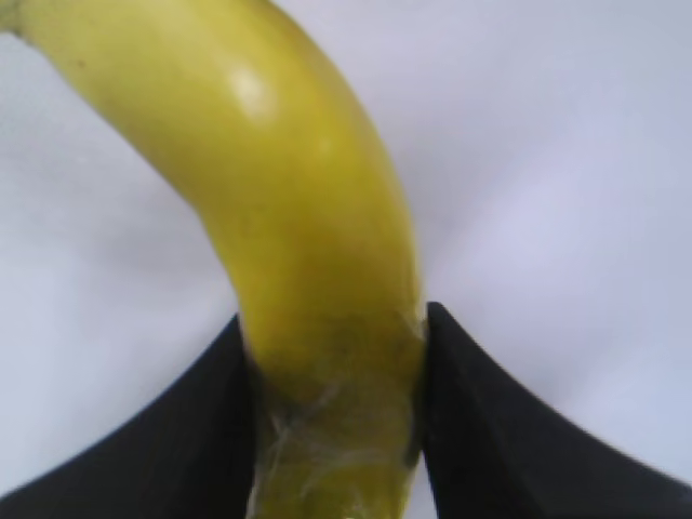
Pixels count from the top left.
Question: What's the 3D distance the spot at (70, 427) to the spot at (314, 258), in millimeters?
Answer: 117mm

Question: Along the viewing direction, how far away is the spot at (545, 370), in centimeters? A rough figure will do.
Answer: 17cm

